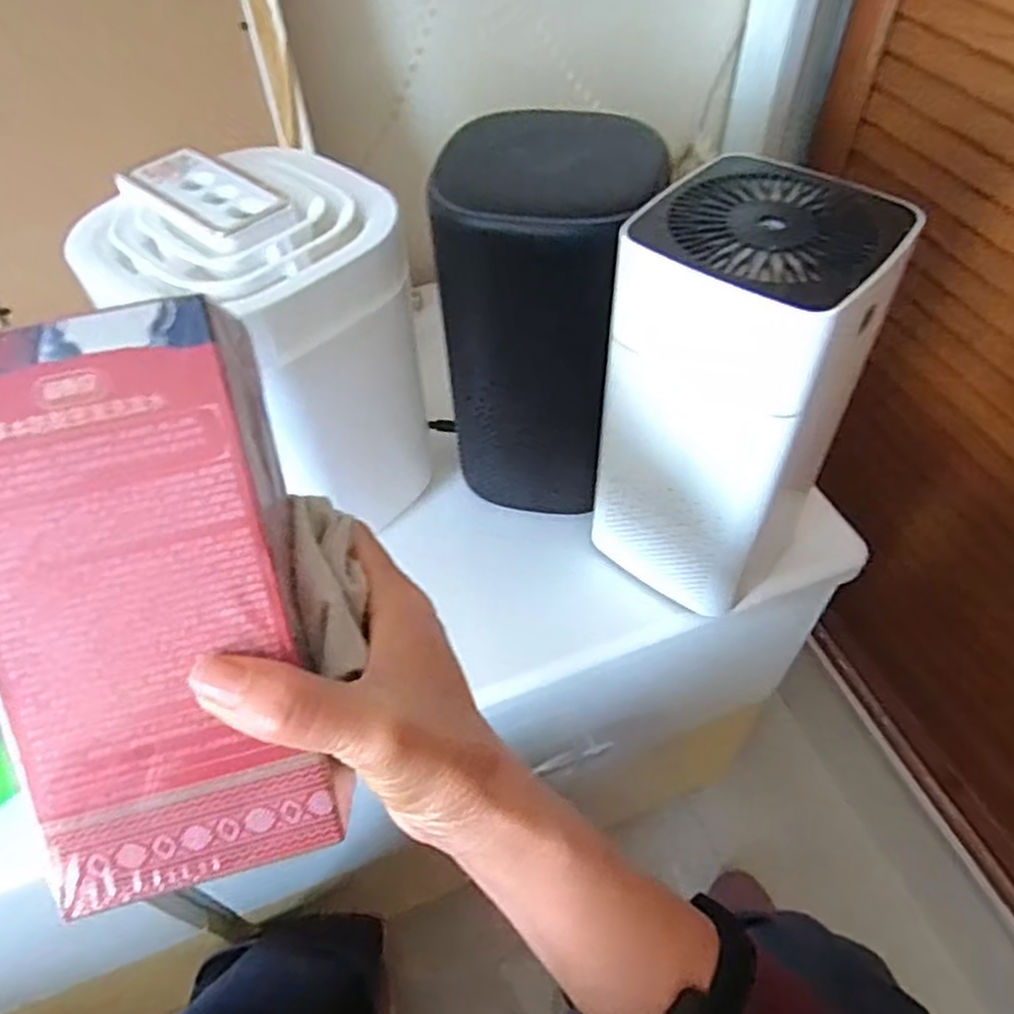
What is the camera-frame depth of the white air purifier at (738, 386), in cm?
37.6
